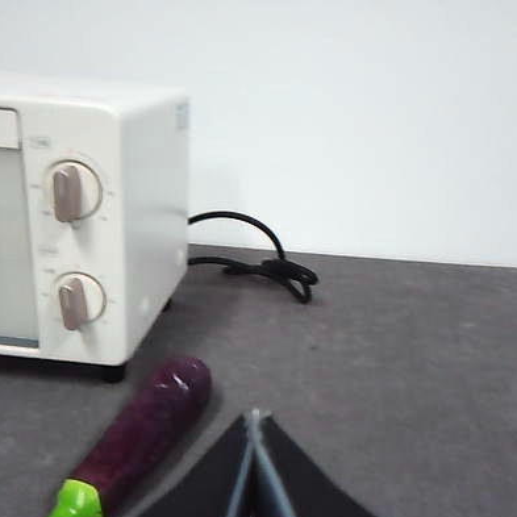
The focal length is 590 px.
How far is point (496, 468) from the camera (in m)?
0.399
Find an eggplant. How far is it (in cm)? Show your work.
Location: (137, 441)
Edge pixels: (103, 434), (149, 474)
Apparent span = √((149 − 103)² + (474 − 434)²) = 61 px
Real span ≈ 3.5 cm
Depth = focal length × real span ÷ apparent span = 590 × 3.5 ÷ 61 = 33.9 cm
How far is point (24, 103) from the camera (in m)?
0.363
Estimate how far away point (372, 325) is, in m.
0.601
